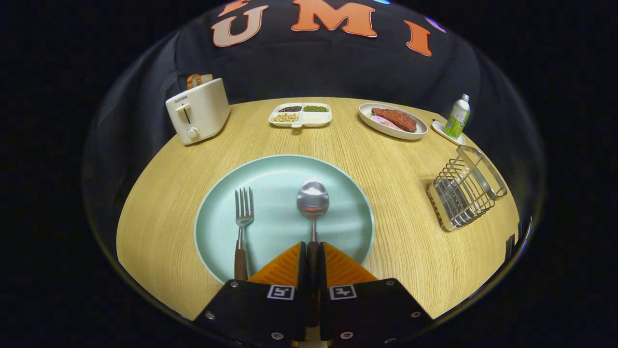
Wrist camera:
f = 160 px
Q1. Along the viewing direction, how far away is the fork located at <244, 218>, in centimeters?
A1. 16.6 cm

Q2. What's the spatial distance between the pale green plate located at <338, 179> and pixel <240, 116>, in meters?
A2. 0.398 m

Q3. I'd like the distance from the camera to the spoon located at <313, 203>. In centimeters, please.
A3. 17.1 cm

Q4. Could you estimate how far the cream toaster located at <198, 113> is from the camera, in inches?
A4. 10.0 in

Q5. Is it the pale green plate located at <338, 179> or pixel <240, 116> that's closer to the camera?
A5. the pale green plate located at <338, 179>

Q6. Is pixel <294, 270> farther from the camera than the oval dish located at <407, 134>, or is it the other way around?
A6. the oval dish located at <407, 134>

